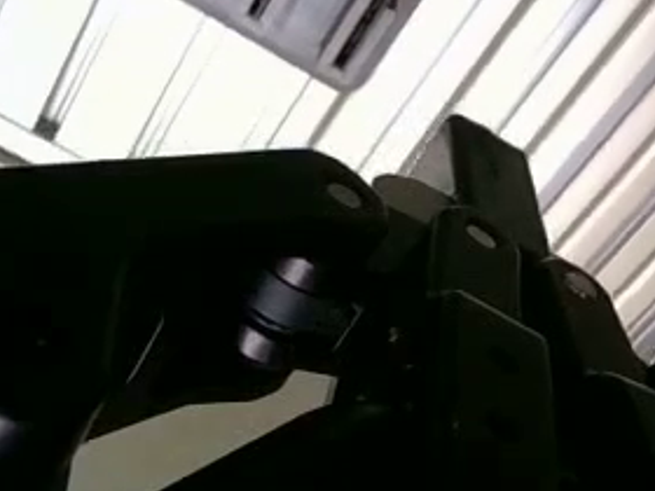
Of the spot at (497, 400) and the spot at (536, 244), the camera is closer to the spot at (497, 400).
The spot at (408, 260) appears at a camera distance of 11 centimeters.
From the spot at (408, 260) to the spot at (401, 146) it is 28 centimeters.
